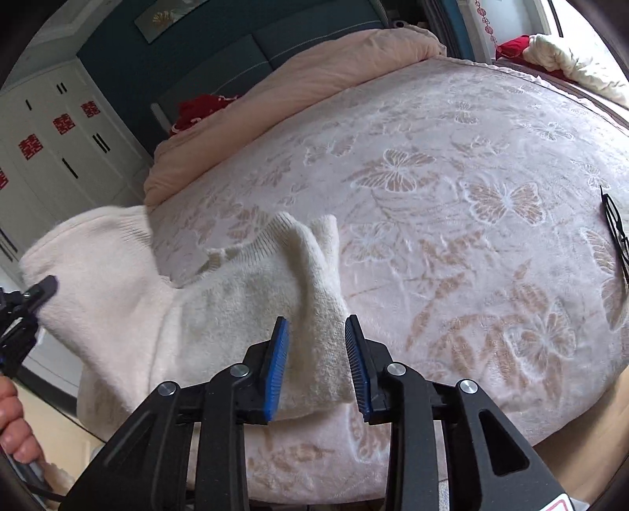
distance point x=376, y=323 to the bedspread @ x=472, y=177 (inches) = 9.2
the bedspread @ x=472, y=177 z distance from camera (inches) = 10.3
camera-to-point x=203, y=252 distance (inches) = 17.7
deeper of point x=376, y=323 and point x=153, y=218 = point x=153, y=218
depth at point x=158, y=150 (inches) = 46.7
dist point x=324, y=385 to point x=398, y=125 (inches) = 19.8
